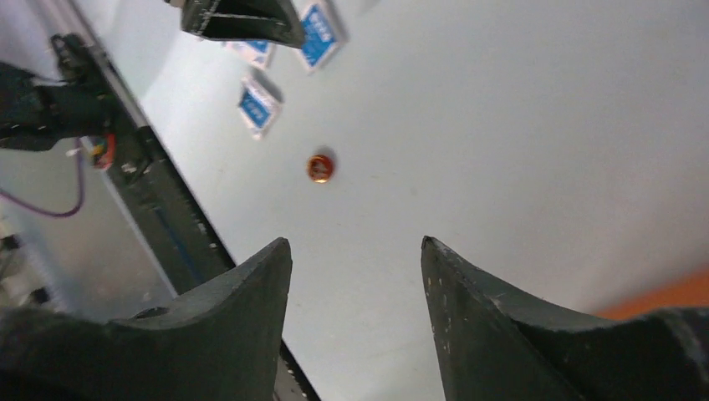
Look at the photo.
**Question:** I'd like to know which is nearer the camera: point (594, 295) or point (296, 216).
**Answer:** point (594, 295)

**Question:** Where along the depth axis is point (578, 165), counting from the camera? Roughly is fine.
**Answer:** 10 inches

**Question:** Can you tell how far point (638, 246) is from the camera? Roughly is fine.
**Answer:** 9 inches

